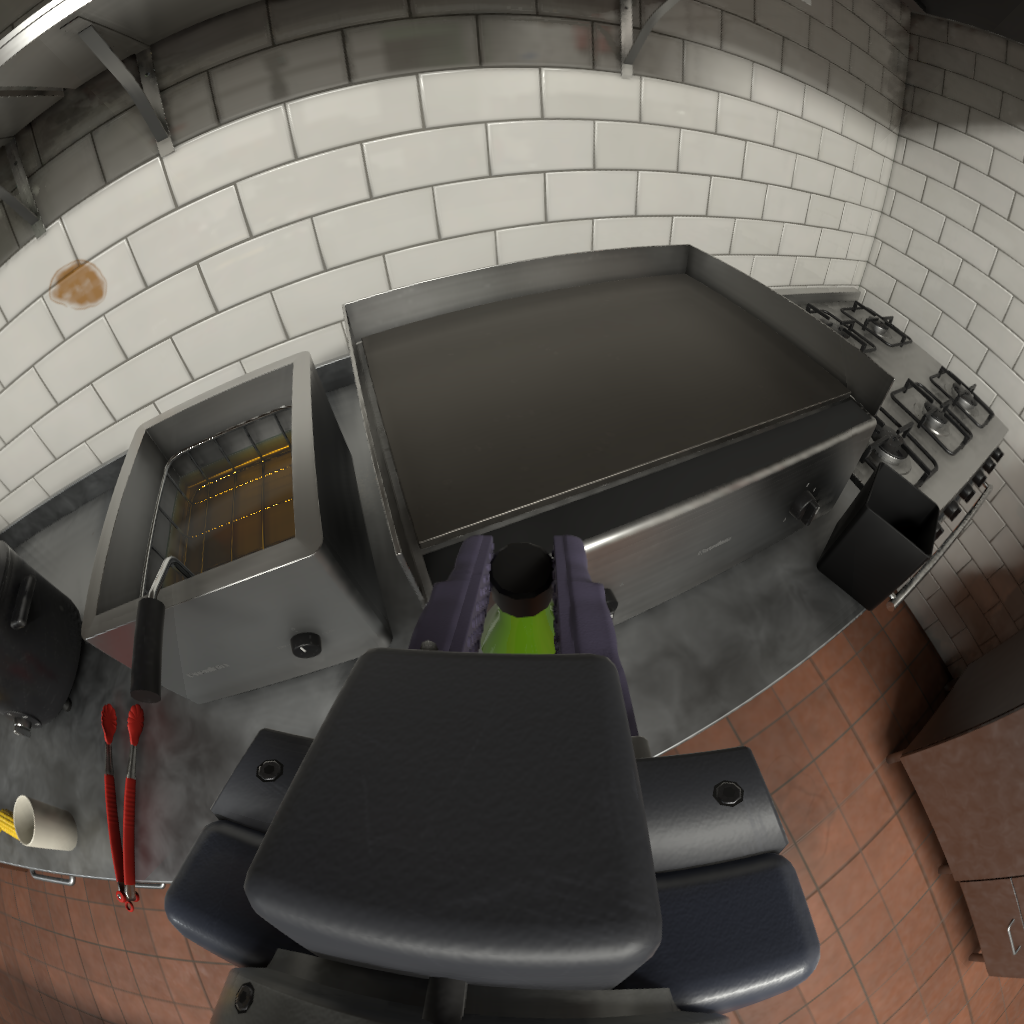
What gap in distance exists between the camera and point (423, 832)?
2.7 cm

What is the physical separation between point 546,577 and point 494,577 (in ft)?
0.059

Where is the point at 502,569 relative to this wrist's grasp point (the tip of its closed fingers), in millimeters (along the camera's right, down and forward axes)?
(-8, 3, -16)

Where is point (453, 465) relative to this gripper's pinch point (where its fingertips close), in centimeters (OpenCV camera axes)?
(-5.3, -5.5, 19.1)

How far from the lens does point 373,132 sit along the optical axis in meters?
0.462

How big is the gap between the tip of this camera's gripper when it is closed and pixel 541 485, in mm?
177

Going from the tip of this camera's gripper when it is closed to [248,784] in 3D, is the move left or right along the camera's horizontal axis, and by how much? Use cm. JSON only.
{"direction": "left", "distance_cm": 4.4}

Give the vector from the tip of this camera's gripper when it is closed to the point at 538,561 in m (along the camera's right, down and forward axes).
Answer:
(0.005, 0.001, -0.015)

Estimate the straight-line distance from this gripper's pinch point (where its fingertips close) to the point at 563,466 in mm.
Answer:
194

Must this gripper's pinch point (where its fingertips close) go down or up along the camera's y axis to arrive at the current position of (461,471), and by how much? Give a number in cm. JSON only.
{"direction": "up", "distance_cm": 5.0}

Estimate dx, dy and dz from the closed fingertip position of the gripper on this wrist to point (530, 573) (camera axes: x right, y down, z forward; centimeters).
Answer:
(0.2, 0.5, -1.8)

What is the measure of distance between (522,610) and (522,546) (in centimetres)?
2.3

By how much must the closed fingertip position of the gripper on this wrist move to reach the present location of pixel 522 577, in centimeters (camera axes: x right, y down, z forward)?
(-0.1, 0.6, -1.9)

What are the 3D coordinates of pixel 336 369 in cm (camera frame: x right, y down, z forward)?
(-32.2, -26.1, 72.8)

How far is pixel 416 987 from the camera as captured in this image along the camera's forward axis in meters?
0.020

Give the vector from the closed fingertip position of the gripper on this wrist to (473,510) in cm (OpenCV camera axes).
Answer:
(-3.3, -1.8, 16.0)

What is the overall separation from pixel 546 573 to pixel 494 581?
18mm

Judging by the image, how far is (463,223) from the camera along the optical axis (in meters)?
0.636

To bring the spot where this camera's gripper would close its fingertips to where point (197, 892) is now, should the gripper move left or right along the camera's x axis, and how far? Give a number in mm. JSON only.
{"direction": "left", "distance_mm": 43}

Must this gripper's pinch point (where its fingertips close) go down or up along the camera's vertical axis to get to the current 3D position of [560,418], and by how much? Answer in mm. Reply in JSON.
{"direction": "up", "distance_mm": 101}
